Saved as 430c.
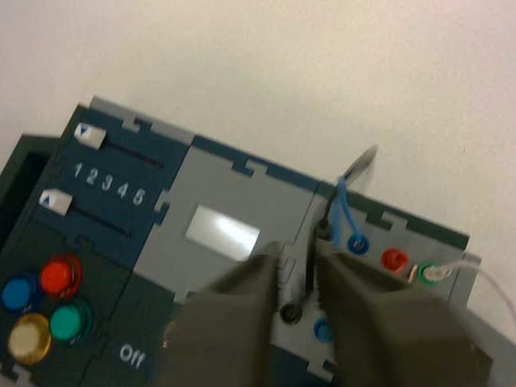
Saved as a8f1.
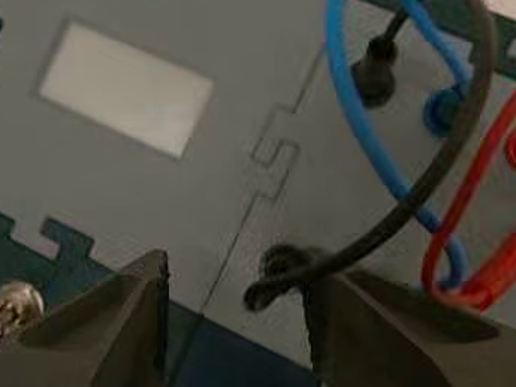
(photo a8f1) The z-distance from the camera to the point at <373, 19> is 17.8 cm.
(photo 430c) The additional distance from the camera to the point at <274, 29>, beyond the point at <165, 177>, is 10.5 cm.
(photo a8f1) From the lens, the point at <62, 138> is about 18.4 cm away.
